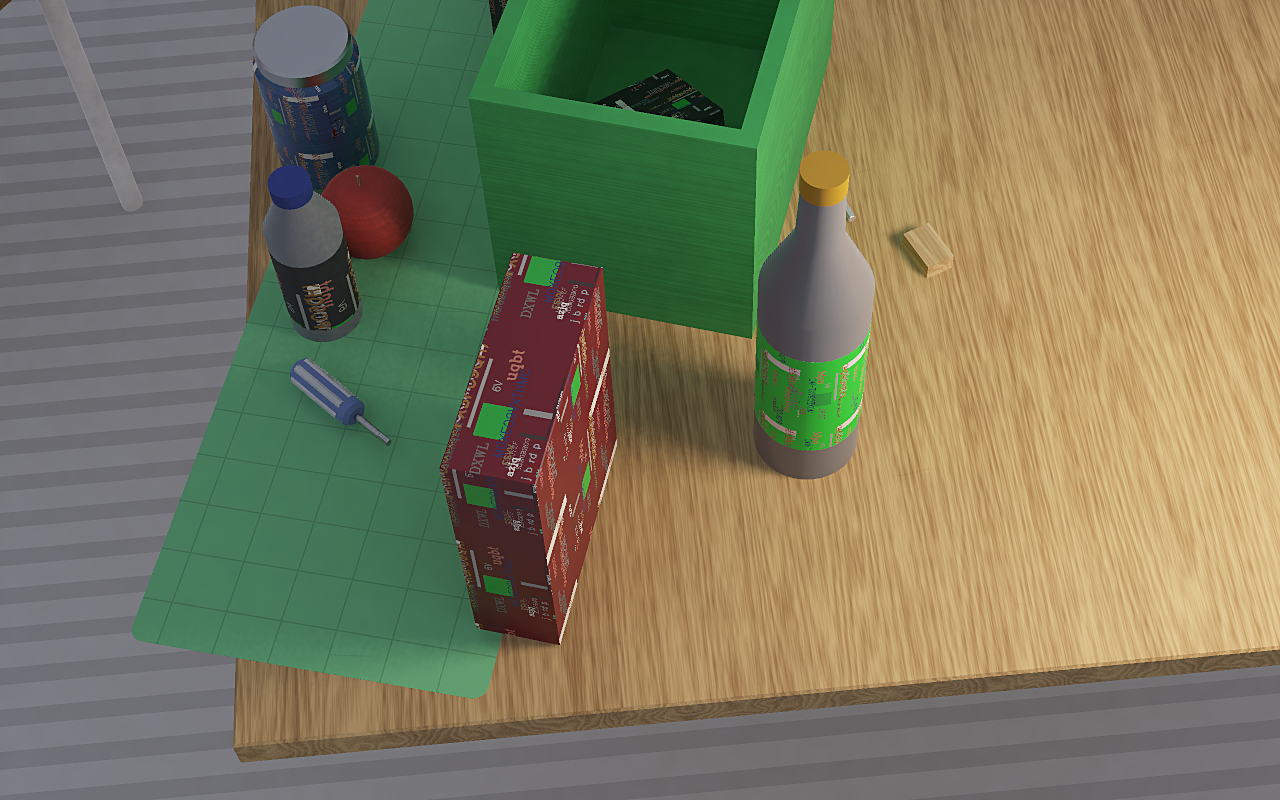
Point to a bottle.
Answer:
(310,258)

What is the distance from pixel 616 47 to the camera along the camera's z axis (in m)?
1.627

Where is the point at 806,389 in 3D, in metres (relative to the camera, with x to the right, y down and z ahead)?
(0.112, -0.007, 1.297)

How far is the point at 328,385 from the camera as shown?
4.680 feet

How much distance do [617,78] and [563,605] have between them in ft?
1.648

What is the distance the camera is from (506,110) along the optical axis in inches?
51.67

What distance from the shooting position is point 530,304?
1.221 metres

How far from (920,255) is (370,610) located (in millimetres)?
496

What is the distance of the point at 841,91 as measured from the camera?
1.596 metres

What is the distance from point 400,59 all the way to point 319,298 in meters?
0.295

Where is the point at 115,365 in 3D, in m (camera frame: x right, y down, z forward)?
(-0.657, -0.043, 2.425)

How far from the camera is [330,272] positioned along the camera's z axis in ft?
4.632

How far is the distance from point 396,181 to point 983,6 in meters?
0.530

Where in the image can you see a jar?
(315, 92)

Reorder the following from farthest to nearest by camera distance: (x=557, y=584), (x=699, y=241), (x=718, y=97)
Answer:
(x=718, y=97)
(x=699, y=241)
(x=557, y=584)

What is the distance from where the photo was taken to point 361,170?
148.2cm

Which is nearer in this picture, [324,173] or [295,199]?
[295,199]

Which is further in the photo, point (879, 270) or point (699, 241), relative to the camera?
point (879, 270)

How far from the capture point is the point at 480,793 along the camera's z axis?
2100 millimetres
